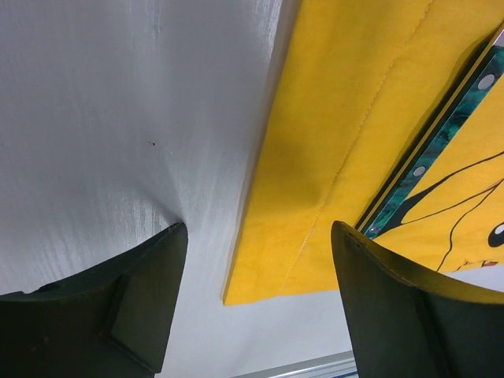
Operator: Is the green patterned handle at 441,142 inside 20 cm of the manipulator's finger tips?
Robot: yes
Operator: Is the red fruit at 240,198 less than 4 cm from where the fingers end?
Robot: not in view
